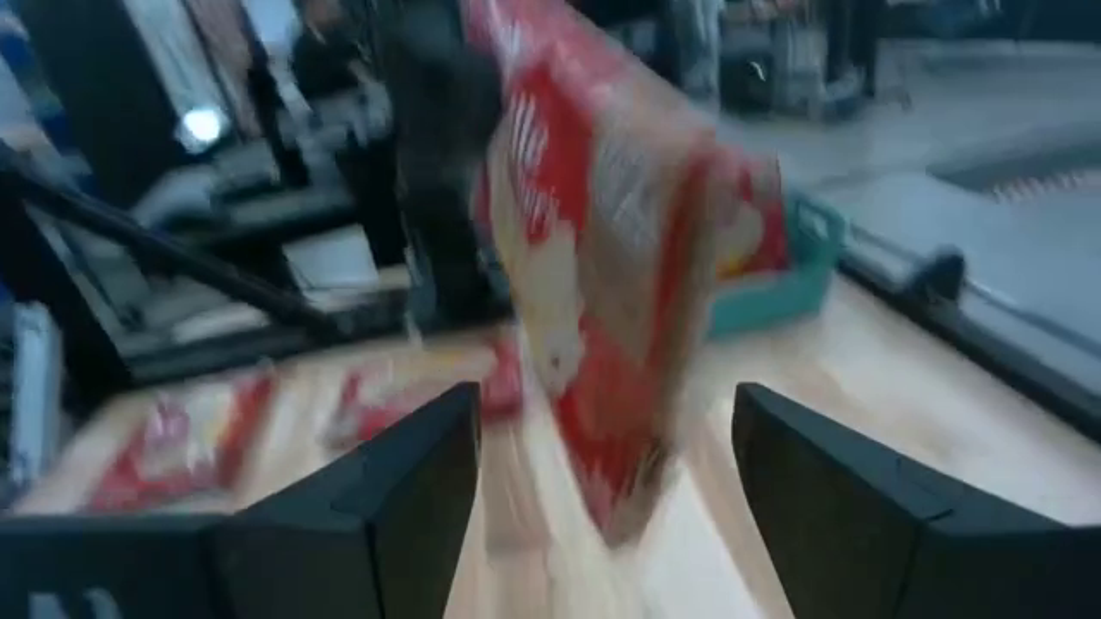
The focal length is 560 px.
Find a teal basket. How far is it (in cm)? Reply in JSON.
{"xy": [766, 301], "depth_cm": 46.4}
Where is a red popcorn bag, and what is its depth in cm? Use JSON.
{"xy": [181, 458], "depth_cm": 41.2}
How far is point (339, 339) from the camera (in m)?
0.550
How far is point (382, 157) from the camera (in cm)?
80.9
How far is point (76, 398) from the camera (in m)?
0.508
